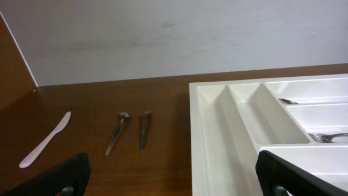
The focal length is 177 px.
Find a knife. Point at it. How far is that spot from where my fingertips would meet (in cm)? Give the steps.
Where the fingertips would meet: at (172, 161), depth ≈ 9.5 cm
Knife: at (46, 139), depth ≈ 37.6 cm
Ahead = object depth − fingertip depth = 37.6 − 9.5 = 28.1 cm
Right of the fingertips ≈ -27.5 cm
Down from the fingertips ≈ 5.5 cm
Distance = √(ahead² + right² + down²) = √(28.1² + (-27.5)² + 5.5²) = 39.7 cm
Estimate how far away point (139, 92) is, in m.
0.534
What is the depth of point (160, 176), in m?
0.278
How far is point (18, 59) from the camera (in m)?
0.588
